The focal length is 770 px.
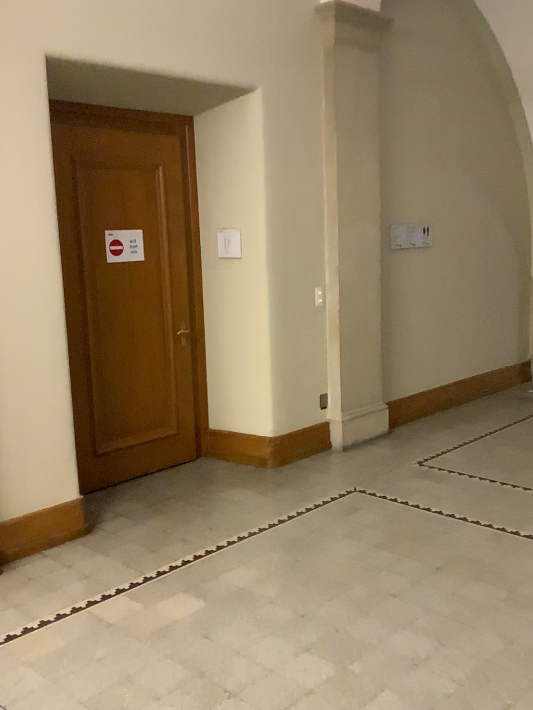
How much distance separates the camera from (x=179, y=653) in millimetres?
3145

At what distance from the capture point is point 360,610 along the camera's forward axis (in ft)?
11.2

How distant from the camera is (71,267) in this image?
4899 mm

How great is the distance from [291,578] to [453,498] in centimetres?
144

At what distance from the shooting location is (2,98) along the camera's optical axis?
154 inches

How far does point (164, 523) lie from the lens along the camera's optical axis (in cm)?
457

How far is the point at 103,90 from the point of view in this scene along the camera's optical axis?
4.69 meters

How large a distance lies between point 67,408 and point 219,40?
2.48 m

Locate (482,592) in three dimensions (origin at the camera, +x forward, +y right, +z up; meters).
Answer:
(3.52, 1.00, -1.10)

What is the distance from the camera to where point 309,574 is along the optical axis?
3805 millimetres

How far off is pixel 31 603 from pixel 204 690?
1.14 meters

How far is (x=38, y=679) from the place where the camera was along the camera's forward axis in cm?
301

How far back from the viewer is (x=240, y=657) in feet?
10.2

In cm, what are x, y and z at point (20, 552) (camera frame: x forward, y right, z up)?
(415, -131, -105)

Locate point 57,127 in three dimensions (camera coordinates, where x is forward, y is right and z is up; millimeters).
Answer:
(4736, -1286, 1400)
